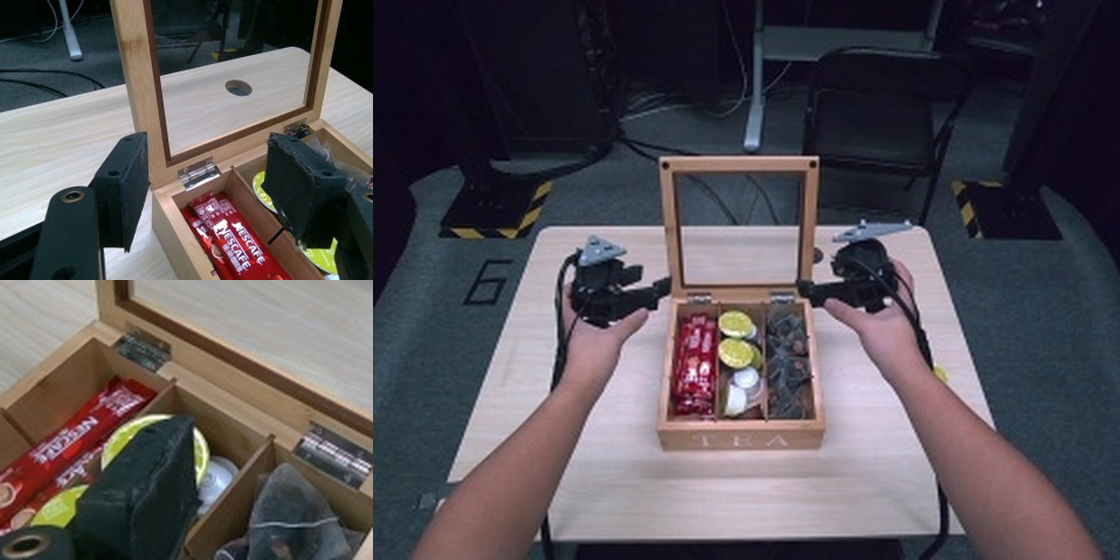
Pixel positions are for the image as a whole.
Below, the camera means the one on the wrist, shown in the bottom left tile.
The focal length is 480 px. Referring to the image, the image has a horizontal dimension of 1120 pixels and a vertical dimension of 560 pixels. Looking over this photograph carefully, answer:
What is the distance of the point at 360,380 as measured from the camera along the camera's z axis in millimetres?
216

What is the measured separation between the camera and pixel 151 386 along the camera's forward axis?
0.31 m

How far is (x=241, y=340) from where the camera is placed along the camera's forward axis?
257 millimetres

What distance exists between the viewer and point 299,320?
0.23m

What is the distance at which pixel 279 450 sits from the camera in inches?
9.66

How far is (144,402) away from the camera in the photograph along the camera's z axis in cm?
30.9

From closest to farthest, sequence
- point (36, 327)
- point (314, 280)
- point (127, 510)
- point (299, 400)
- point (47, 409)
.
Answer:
point (127, 510) → point (314, 280) → point (299, 400) → point (47, 409) → point (36, 327)

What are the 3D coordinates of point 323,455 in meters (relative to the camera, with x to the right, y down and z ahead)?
(0.069, 0.018, 0.234)

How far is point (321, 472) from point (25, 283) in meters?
0.37

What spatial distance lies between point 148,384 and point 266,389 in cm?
8.7

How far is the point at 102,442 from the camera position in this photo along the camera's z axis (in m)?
0.30

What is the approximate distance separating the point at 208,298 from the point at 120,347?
0.07 metres

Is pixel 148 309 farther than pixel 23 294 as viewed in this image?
No

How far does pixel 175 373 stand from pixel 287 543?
119mm

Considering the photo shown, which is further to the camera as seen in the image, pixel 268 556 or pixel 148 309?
pixel 148 309

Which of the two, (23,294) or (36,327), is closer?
(36,327)

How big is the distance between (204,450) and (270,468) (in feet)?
0.12

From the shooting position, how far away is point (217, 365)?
0.27m

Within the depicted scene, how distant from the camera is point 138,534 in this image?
0.07 meters

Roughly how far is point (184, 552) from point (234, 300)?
12.8 cm

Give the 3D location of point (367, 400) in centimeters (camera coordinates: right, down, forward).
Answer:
(8.6, -1.0, 21.7)

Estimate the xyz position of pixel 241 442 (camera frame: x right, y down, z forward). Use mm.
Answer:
(32, 12, 270)

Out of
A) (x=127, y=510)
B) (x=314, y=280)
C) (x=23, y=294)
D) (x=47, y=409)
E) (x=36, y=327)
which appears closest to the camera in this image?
(x=127, y=510)
